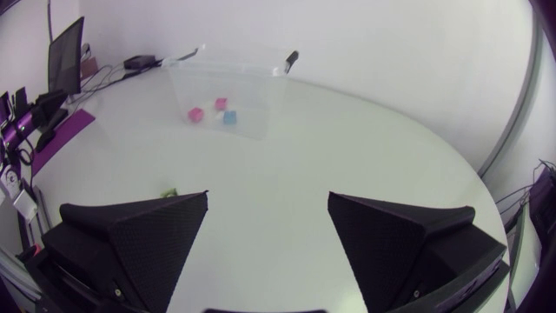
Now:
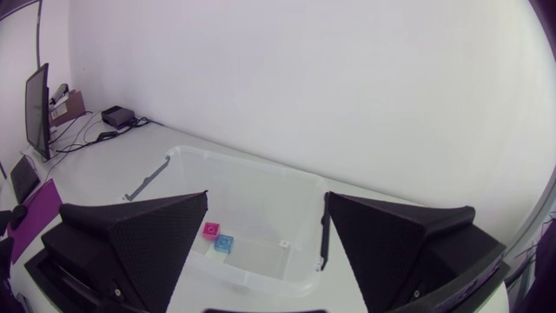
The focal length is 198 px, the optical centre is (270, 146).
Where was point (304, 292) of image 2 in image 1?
[275, 73]
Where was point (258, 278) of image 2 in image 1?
[249, 68]
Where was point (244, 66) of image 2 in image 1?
[247, 6]
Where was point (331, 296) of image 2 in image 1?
[309, 140]
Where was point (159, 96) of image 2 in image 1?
[178, 38]
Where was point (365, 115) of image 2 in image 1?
[335, 32]
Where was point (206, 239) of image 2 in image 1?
[216, 108]
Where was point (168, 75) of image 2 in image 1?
[187, 20]
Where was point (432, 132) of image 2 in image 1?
[391, 44]
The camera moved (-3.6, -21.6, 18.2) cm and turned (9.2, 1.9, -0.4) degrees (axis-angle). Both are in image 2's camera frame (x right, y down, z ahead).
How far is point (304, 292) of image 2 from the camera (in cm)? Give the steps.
Match in image 1: (275, 73)
Lens distortion: too large to triangulate
Estimated depth ≈ 15.5 cm
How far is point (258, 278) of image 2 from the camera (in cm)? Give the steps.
Match in image 1: (249, 68)
Lens distortion: too large to triangulate
Estimated depth ≈ 16.7 cm
